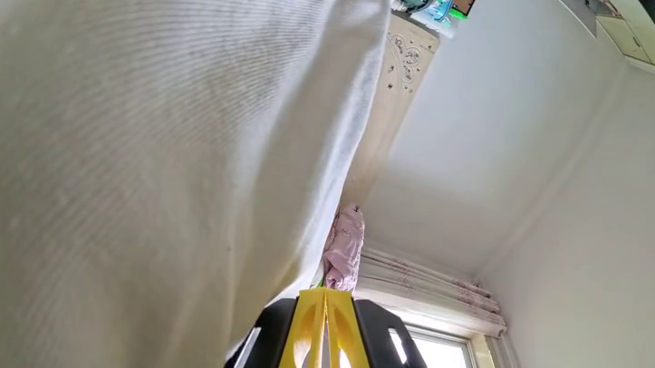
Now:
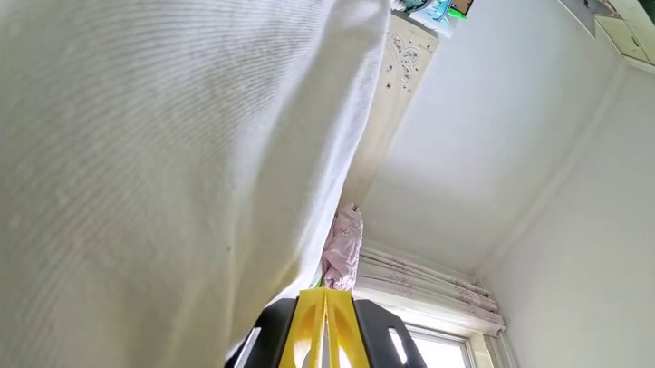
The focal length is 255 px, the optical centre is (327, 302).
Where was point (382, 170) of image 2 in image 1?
[384, 171]
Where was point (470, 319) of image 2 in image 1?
[472, 320]
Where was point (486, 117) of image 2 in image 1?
[487, 118]
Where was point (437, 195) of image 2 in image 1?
[438, 195]
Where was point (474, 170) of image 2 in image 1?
[475, 171]
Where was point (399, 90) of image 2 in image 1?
[401, 90]
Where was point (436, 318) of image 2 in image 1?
[437, 319]
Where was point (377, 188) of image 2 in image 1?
[378, 189]
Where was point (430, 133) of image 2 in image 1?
[432, 134]
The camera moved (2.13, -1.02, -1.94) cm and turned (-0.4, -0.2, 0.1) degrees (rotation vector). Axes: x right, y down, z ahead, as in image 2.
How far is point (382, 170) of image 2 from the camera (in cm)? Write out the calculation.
Same point in image 1: (384, 171)
Lens distortion: too large to triangulate
Depth ≈ 269.6 cm
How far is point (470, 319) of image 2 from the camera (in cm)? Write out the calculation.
Same point in image 1: (472, 320)
Lens distortion: too large to triangulate
Depth ≈ 322.1 cm
